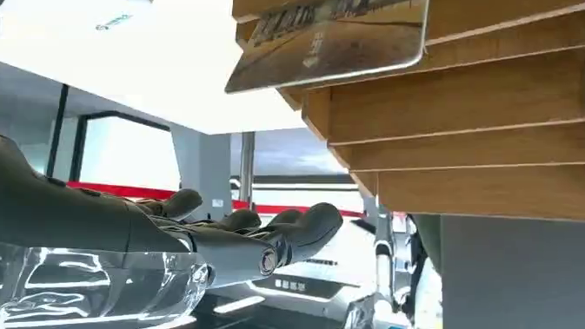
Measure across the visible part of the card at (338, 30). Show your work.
Physical span ~ 5.3 cm
Opposite edges: (246, 48), (427, 14)
Apparent span = sqrt((427 - 246)**2 + (48 - 14)**2) = 184 px
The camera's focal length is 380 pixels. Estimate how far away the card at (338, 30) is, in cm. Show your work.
Distance from the camera = focal length * physical span / apparent span = 380 * 5.3 / 184 = 10.9 cm
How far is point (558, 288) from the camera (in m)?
0.233
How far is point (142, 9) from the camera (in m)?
0.231
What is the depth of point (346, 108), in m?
0.181
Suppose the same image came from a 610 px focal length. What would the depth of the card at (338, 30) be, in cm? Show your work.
Distance from the camera = focal length * physical span / apparent span = 610 * 5.3 / 184 = 17.6 cm
